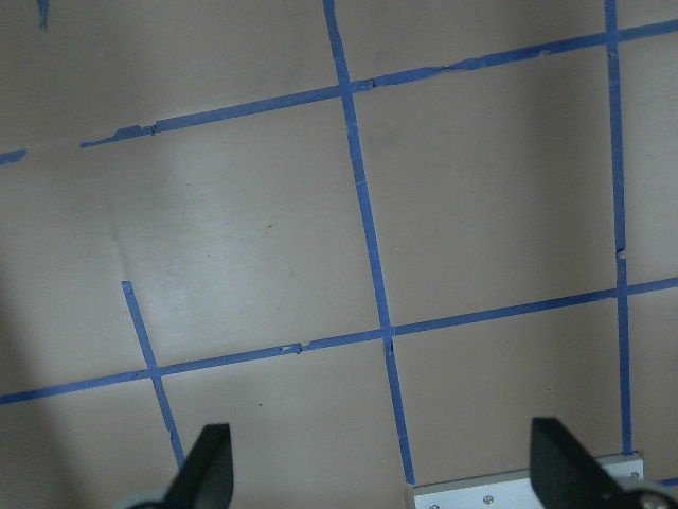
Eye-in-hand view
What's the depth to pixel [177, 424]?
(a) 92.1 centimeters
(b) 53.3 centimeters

(b) 53.3 centimeters

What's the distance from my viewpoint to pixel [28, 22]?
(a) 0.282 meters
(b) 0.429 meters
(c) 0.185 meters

(b) 0.429 meters

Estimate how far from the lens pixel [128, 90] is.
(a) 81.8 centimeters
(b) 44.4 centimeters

(b) 44.4 centimeters

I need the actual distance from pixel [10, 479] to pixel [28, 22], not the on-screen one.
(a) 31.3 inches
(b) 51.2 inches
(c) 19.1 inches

(c) 19.1 inches

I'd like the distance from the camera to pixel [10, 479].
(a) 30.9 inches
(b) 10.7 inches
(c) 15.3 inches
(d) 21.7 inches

(d) 21.7 inches

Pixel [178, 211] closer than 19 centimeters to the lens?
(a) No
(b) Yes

(a) No

